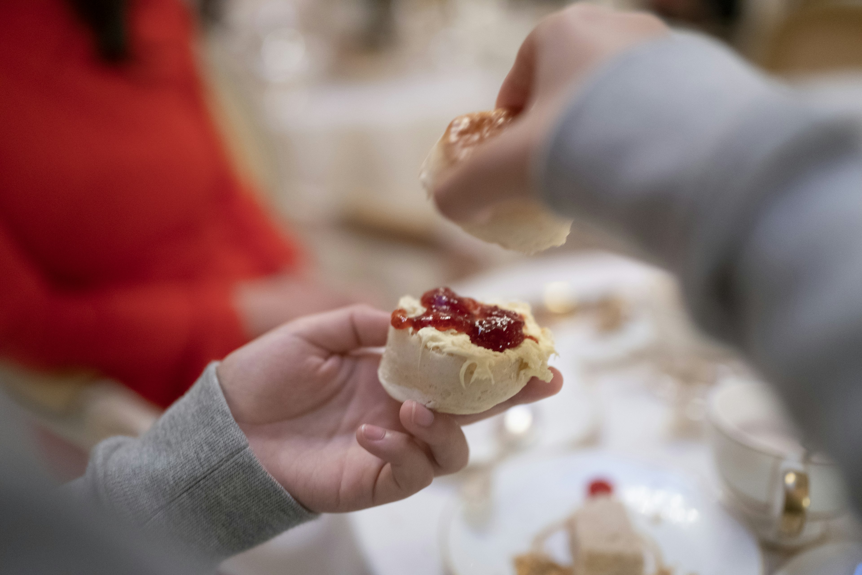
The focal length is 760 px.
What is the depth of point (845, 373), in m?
0.197
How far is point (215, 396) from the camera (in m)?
0.320
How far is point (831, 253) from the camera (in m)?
0.202
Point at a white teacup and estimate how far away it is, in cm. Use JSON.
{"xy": [770, 465], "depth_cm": 35.3}
